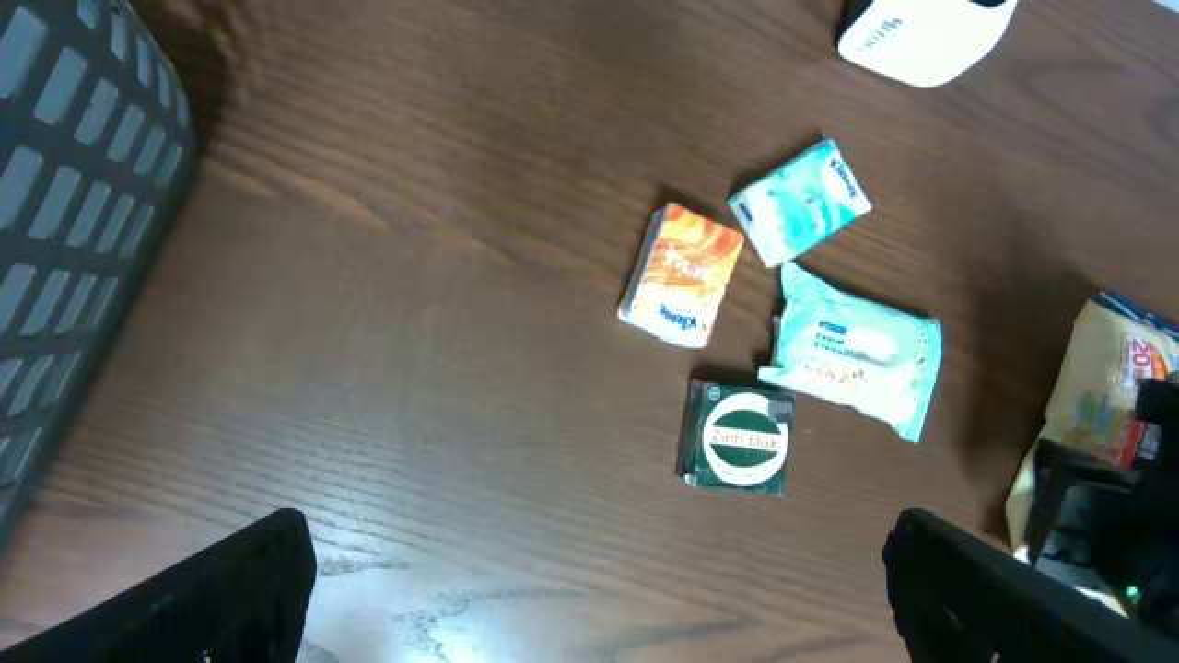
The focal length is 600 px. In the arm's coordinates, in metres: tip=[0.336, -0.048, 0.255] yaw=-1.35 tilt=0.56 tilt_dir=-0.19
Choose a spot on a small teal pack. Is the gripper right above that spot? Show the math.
Small teal pack: pixel (804, 201)
Going straight down, the gripper lands at: (482, 413)
Gap right in the image ≈ 0.190 m
Gap up in the image ≈ 0.130 m
Image right, in the arm's axes = (cos(yaw), sin(yaw)) = (cos(-1.35), sin(-1.35)) = (0.219, -0.976)
Image up, in the arm's axes = (-sin(yaw), cos(yaw)) = (0.976, 0.219)
Move = gap right × image right + gap up × image up = 0.190 × (0.219, -0.976) + 0.130 × (0.976, 0.219) = (0.168, -0.157) m
Goal = tip + move = (0.336, -0.048) + (0.168, -0.157) = (0.504, -0.205) m
Length of the move = √(0.168² + (-0.157)²) = 0.230 m
Lined up (within 0.02 m)? 0.230 ≥ 0.02, so no
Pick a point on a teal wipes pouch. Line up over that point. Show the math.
Teal wipes pouch: pixel (857, 350)
Going straight down, the gripper lands at: (482, 413)
Gap right in the image ≈ 0.225 m
Gap up in the image ≈ 0.039 m
Image right, in the arm's axes = (cos(yaw), sin(yaw)) = (cos(-1.35), sin(-1.35)) = (0.219, -0.976)
Image up, in the arm's axes = (-sin(yaw), cos(yaw)) = (0.976, 0.219)
Move = gap right × image right + gap up × image up = 0.225 × (0.219, -0.976) + 0.039 × (0.976, 0.219) = (0.087, -0.211) m
Goal = tip + move = (0.336, -0.048) + (0.087, -0.211) = (0.423, -0.259) m
Length of the move = √(0.087² + (-0.211)²) = 0.228 m
Already lined up (within 0.02 m)? 0.228 ≥ 0.02, so no
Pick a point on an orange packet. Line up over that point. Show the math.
Orange packet: pixel (689, 251)
Going straight down, the gripper lands at: (482, 413)
Gap right in the image ≈ 0.116 m
Gap up in the image ≈ 0.095 m
Image right, in the arm's axes = (cos(yaw), sin(yaw)) = (cos(-1.35), sin(-1.35)) = (0.219, -0.976)
Image up, in the arm's axes = (-sin(yaw), cos(yaw)) = (0.976, 0.219)
Move = gap right × image right + gap up × image up = 0.116 × (0.219, -0.976) + 0.095 × (0.976, 0.219) = (0.118, -0.092) m
Goal = tip + move = (0.336, -0.048) + (0.118, -0.092) = (0.454, -0.140) m
Length of the move = √(0.118² + (-0.092)²) = 0.150 m
Already lined up (within 0.02 m)? 0.150 ≥ 0.02, so no
